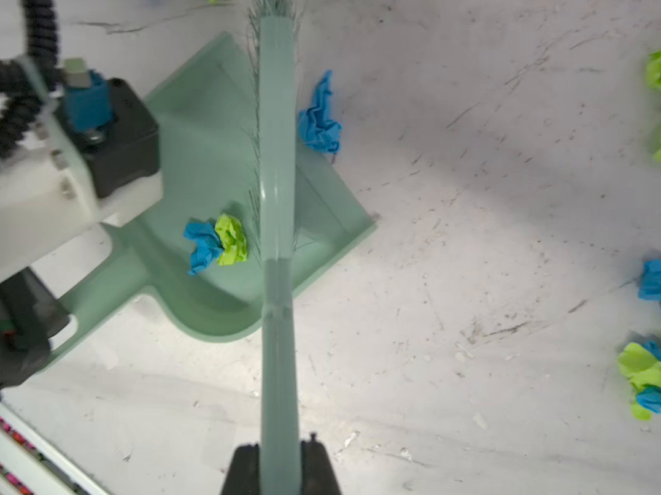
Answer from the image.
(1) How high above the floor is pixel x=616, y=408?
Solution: Its height is 0.0 cm.
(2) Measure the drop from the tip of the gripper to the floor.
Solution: The drop is 16.7 cm.
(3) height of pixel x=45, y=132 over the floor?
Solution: Its height is 13.4 cm.
